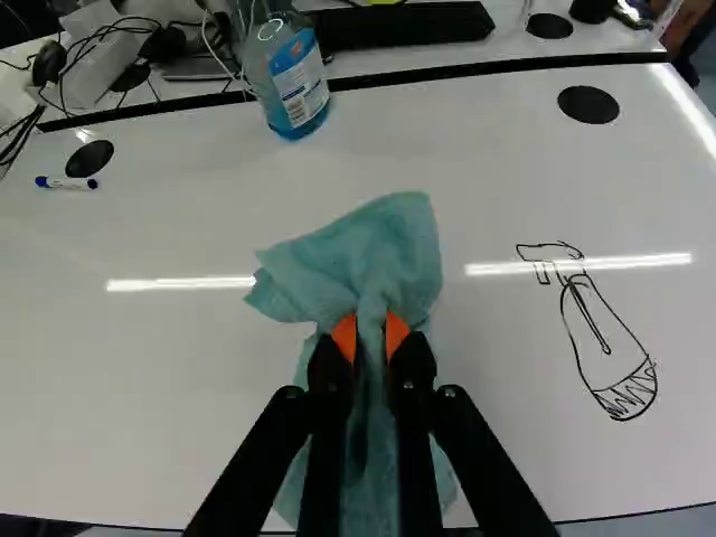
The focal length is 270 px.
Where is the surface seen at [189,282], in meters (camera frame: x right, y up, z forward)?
(-0.227, -0.005, 0.341)

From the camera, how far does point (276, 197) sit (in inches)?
15.11

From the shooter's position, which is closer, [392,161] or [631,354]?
[631,354]

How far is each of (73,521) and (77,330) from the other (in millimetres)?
208

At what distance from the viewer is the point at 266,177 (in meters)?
0.40

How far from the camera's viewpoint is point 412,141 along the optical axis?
0.40 metres

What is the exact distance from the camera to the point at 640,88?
0.41 metres

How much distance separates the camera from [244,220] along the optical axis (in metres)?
0.37

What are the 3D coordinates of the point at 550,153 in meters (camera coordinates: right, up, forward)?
(0.262, 0.177, 0.372)

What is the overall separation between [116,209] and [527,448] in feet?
2.00

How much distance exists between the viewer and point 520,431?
9.69 inches

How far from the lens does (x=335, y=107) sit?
45.0cm

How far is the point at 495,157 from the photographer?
1.239 feet

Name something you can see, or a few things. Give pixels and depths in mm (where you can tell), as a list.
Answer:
- marker (67,182): 418 mm
- spray bottle (293,84): 361 mm
- green towel (375,252)

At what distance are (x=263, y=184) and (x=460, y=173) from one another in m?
0.29

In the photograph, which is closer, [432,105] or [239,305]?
[239,305]

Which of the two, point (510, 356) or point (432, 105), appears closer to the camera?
point (510, 356)

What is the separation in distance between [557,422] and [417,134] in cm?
40.4
